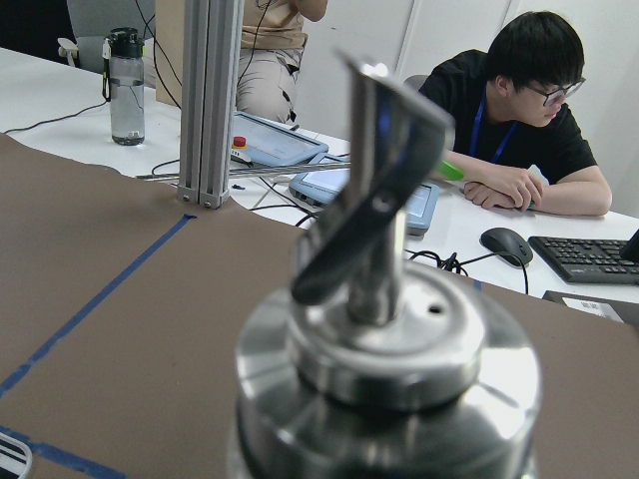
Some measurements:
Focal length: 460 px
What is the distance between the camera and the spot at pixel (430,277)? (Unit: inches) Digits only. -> 6.9
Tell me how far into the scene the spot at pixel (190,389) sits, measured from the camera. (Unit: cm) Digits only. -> 40.3
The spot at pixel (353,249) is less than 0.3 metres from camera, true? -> yes
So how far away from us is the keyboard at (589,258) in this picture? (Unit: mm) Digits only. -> 930
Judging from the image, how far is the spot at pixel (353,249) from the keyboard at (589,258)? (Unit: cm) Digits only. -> 95.2
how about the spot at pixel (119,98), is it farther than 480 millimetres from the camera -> yes
